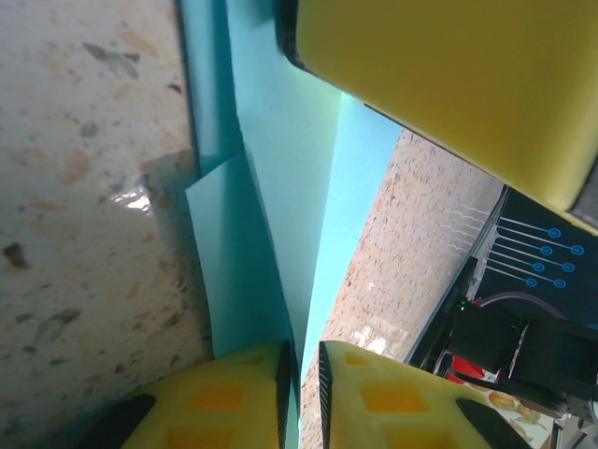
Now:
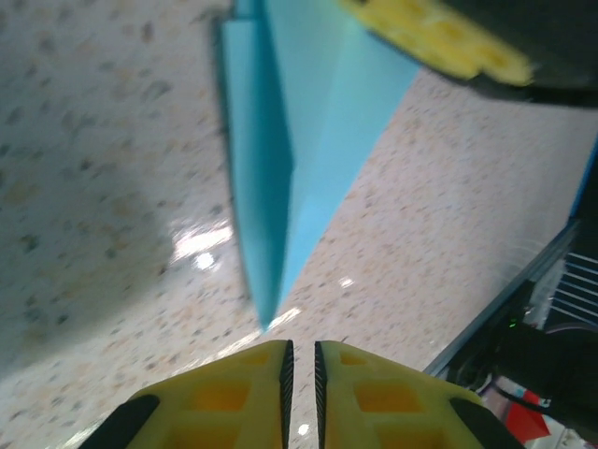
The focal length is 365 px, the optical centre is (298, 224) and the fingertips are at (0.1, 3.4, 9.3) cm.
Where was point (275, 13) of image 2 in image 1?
[251, 141]
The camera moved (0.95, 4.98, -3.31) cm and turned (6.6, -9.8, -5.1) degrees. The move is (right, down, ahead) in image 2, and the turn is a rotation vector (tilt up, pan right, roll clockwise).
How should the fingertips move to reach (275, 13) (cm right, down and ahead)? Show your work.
Same point in image 1: (251, 141)
Lens distortion: small
Corrected for the turn = (251, 141) rotated by (-6.6, 9.8, 5.1) degrees = (320, 184)
Disparity in y = 184 − 13 = 171 px
Pixels from centre = 184 − 224 = -40 px
Depth = (focal length × move down − pixels from centre × move ahead) / disparity = (365 × 4.98 − (-40) × (-3.31)) / 171 = (1817.7 − 132.4) / 171 = 1685.3 / 171 = 9.9 cm
Right of the camera = (x − centre x) × depth / focal length = (275 − 298) × 9.9 / 365 = -0.6 cm
Down from the camera = (y − centre y) × depth / focal length = (13 − 224) × 9.9 / 365 = -5.7 cm
From the fingertips = (right, down, depth) − fingertips = (-0.6, -5.7, 9.9) − (0.1, 3.4, 9.3) = (-0.7, -9.1, 0.6) cm
Is that point where the fingertips would close? no
